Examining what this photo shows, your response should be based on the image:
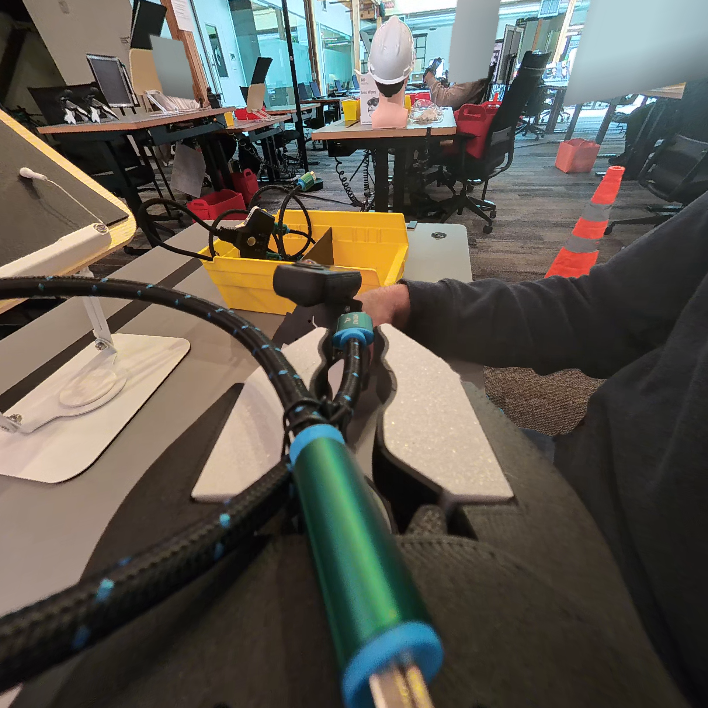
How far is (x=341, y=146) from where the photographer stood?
1.738 metres

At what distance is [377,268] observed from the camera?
0.596 m

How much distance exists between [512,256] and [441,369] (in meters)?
2.389

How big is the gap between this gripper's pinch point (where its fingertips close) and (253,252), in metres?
0.423

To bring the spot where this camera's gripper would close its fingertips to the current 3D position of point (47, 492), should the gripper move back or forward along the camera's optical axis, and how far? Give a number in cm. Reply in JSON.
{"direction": "forward", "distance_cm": 15.2}

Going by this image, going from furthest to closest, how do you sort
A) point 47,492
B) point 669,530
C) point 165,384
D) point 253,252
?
point 253,252, point 165,384, point 47,492, point 669,530

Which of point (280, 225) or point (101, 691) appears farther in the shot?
point (280, 225)

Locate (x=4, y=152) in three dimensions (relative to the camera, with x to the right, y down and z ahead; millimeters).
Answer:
(-374, -216, 318)

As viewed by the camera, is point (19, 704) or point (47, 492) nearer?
point (19, 704)

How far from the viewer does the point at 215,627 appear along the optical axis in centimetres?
4.2

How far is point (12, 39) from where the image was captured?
4.780 metres

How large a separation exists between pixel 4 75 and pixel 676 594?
8865 millimetres

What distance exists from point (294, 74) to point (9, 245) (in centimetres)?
391.7

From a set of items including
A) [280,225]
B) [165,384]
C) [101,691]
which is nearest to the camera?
[101,691]

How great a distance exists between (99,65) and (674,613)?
396.5 centimetres

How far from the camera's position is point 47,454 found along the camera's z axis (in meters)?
0.322

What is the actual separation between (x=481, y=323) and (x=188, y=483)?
34.6cm

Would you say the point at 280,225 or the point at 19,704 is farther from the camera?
the point at 280,225

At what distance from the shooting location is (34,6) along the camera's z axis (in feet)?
14.979

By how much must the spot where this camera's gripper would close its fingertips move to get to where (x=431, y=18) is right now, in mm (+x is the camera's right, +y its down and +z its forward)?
(1282, -5496, 4739)

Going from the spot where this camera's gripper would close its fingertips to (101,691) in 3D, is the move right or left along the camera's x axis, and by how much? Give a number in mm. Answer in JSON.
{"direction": "left", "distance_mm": 32}

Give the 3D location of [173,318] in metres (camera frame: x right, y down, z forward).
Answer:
(-0.308, -0.060, 0.508)

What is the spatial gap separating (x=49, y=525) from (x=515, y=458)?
398 mm

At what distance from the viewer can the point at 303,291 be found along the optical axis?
0.709 ft

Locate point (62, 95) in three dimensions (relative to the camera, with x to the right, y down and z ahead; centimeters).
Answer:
(-180.2, -159.6, 183.6)

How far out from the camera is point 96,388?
0.381 metres

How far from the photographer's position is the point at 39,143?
0.349m
